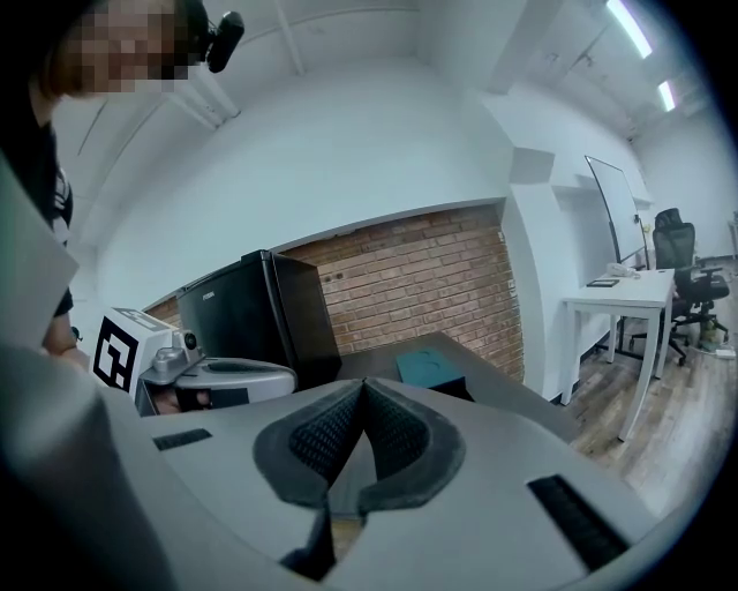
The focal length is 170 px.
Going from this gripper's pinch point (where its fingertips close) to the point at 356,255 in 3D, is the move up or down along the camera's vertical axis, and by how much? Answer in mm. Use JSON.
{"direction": "up", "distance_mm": 256}

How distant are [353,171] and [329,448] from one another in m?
1.06

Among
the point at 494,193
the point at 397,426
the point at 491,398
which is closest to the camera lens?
the point at 397,426

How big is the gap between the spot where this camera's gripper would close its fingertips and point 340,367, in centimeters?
69.2

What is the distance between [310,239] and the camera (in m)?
0.89

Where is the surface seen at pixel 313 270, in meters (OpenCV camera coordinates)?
(-0.229, -0.086, 0.698)

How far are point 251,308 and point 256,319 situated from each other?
0.093 feet

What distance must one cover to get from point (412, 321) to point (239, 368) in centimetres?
89.4

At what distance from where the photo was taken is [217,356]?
401 millimetres

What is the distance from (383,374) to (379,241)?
0.69 m

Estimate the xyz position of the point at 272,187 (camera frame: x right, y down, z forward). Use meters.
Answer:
(-0.556, -0.604, 0.850)

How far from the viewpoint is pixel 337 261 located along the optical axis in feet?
3.20

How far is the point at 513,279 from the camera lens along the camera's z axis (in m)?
0.94

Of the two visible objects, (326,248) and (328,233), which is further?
(326,248)

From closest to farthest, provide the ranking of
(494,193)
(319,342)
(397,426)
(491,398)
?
(397,426) < (491,398) < (319,342) < (494,193)

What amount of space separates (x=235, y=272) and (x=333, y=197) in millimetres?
657

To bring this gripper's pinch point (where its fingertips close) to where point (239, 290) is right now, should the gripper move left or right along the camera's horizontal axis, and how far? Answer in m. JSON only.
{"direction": "left", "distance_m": 0.319}

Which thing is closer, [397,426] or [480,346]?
[397,426]

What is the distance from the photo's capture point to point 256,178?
0.85m

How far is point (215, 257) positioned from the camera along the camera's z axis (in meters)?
0.86

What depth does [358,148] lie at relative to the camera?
835mm

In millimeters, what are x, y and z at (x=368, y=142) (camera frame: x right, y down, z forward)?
(0, -868, 833)

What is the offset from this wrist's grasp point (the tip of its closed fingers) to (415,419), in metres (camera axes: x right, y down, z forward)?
(0.026, -0.002, -0.048)

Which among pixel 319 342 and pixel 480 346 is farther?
pixel 480 346

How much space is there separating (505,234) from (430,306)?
0.69 meters

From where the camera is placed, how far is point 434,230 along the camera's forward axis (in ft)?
3.15

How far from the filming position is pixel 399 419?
6.7 cm
